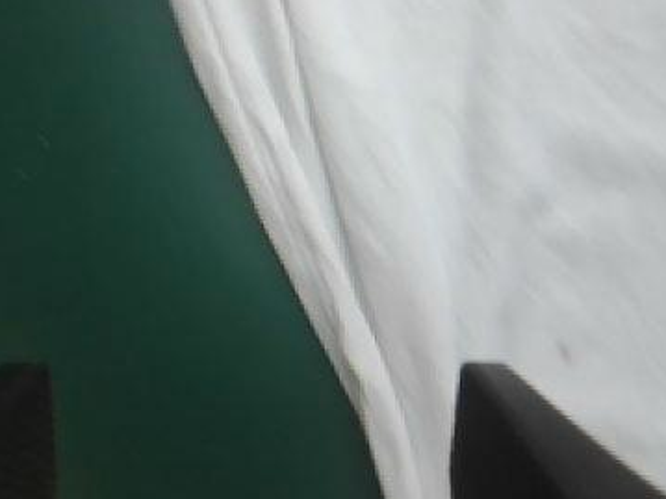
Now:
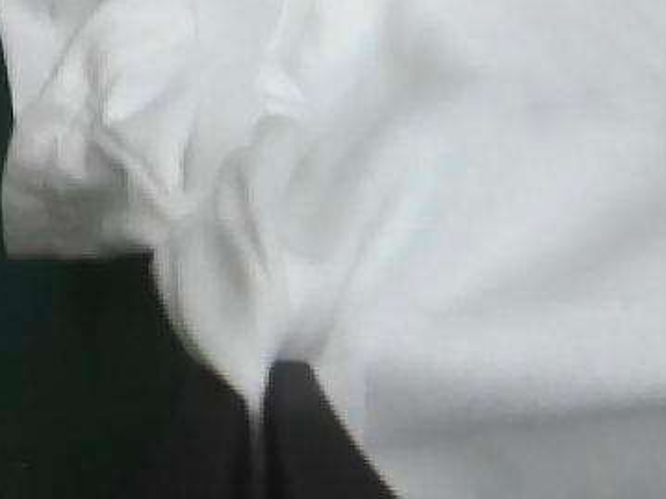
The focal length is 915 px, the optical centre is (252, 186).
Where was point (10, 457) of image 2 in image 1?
[33, 132]
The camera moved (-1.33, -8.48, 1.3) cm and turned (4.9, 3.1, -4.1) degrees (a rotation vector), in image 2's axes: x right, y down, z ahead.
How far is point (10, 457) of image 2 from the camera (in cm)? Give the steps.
Same point in image 1: (33, 132)
Lens distortion: small
Corrected for the turn = (33, 132) rotated by (-4.9, -3.1, 4.1) degrees = (-18, 193)
Parallax in y = 193 − 457 = -264 px
Pixels from centre = 193 − 186 = 7 px
Depth = (focal length × move down − pixels from centre × move ahead) / parallax = (915 × (-8.48) − 7 × 1.3) / (-264) = (-7759.2 − 9.1) / (-264) = -7768.3 / (-264) = 29.4 cm
